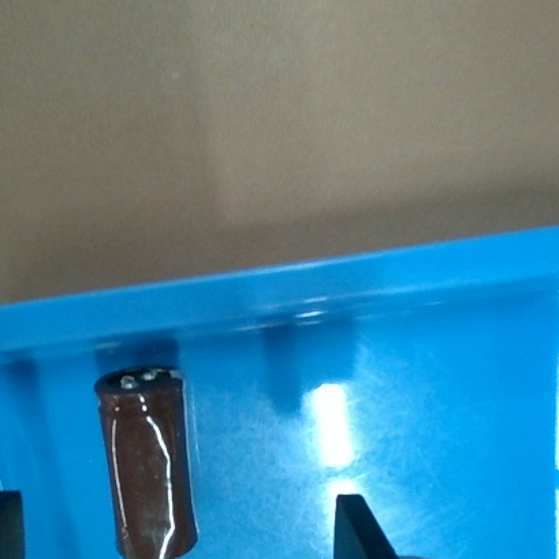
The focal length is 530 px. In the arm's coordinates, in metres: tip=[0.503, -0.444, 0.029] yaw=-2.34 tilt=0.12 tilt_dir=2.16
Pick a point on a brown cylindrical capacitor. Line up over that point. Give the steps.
Brown cylindrical capacitor: at (146, 462)
Spot straight below the gripper: (181, 505)
Error right in the image: about -0.010 m
Error up in the image: about 0.017 m
Image right, in the arm's axes = (cos(yaw), sin(yaw)) = (cos(-2.34), sin(-2.34)) = (-0.696, -0.718)
Image up, in the arm's axes = (-sin(yaw), cos(yaw)) = (0.718, -0.696)
Move = error right * image right + error up * image up = -0.010 * (-0.696, -0.718) + 0.017 * (0.718, -0.696) = (0.019, -0.005) m
Target = tip + move = (0.503, -0.444) + (0.019, -0.005) = (0.522, -0.449) m
Distance to move = sqrt(0.019^2 + (-0.005)^2) = 0.01965 m
Lined up before the move (within 0.02 m)? 0.01965 < 0.02, so yes
